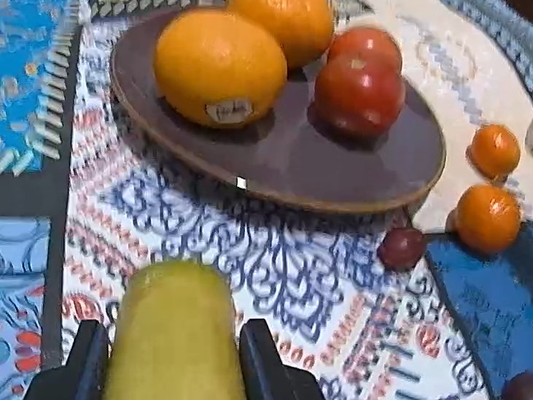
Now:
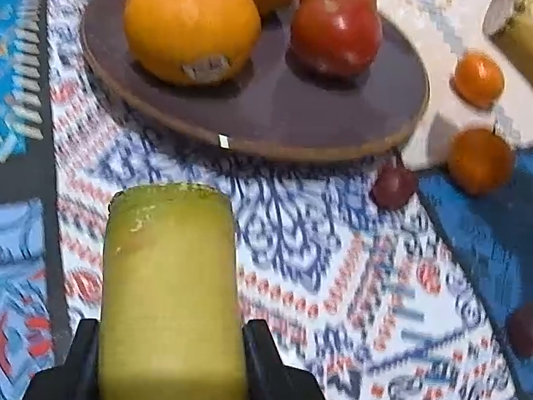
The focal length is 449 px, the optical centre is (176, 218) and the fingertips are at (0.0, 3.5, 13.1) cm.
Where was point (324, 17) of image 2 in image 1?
[350, 76]
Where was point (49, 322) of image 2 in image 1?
[41, 338]
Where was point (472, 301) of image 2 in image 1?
[469, 368]
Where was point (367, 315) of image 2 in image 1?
[363, 371]
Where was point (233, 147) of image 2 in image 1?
[248, 189]
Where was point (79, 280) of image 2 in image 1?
[77, 302]
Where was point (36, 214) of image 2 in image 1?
[42, 232]
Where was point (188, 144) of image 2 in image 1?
[203, 183]
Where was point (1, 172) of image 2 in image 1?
[13, 185]
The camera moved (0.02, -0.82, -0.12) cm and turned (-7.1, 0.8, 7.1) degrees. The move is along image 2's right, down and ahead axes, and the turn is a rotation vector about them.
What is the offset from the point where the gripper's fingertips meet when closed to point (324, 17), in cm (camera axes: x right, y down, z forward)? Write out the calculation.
In image 1: (350, 76)
Lens distortion: too large to triangulate
Estimated depth ≈ 19.9 cm
Right of the camera ≈ 7.4 cm
Down from the camera ≈ -10.0 cm
Offset = (right, down, depth) − fingertips = (7.4, -10.0, 19.9) − (0.0, 3.5, 13.1) = (7.4, -13.5, 6.8) cm
Between the fingers? no
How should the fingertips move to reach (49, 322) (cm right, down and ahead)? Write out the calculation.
In image 1: (41, 338)
Lens distortion: too large to triangulate
Estimated depth ≈ 15.6 cm
Right of the camera ≈ -4.6 cm
Down from the camera ≈ 3.8 cm
Offset = (right, down, depth) − fingertips = (-4.6, 3.8, 15.6) − (0.0, 3.5, 13.1) = (-4.6, 0.3, 2.5) cm
Between the fingers? no
